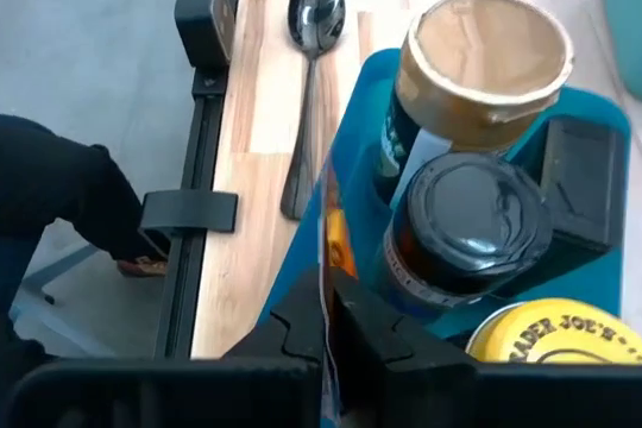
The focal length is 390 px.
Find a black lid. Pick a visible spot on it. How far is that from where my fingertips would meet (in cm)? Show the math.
Where the fingertips would meet: pixel (326, 283), depth ≈ 10.9 cm
Black lid: pixel (480, 218), depth ≈ 11.7 cm
Forward = object depth - fingertip depth = 11.7 - 10.9 = 0.8 cm
Right of the fingertips ≈ 4.8 cm
Down from the fingertips ≈ -1.8 cm
Straight-line distance = √(forward² + right² + down²) = √(0.8² + 4.8² + (-1.8)²) = 5.2 cm
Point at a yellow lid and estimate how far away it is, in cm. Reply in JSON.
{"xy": [548, 331], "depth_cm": 10.0}
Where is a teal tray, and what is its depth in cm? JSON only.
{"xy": [591, 284], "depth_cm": 15.6}
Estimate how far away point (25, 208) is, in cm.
59.0
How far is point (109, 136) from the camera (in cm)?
128.5
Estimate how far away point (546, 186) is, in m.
0.147
